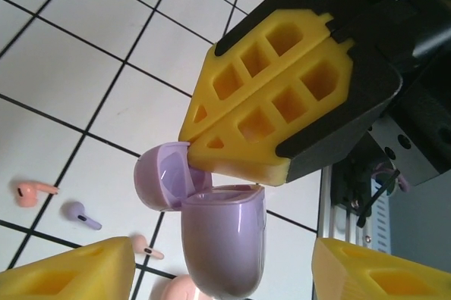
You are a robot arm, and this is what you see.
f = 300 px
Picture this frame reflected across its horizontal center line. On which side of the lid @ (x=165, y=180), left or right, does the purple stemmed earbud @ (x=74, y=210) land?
Left
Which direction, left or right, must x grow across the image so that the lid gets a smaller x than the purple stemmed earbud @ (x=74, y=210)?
Left
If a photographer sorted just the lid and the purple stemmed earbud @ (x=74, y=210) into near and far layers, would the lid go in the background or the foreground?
The foreground
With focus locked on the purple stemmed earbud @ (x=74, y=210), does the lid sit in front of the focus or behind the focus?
In front of the focus
